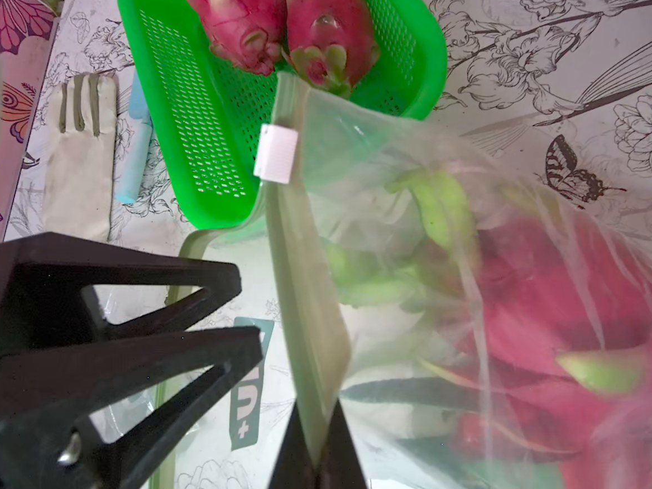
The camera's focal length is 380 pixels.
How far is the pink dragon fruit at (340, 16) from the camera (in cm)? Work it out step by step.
Real span ≈ 7.7 cm
Edge pixels: (287, 16), (370, 16)
Span in pixels = 370 − 287 = 83 px
Distance = focal length × real span ÷ span in pixels = 380 × 7.7 ÷ 83 = 35.3 cm
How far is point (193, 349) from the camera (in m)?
0.12
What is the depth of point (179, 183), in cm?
36.1
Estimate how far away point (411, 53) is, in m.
0.33
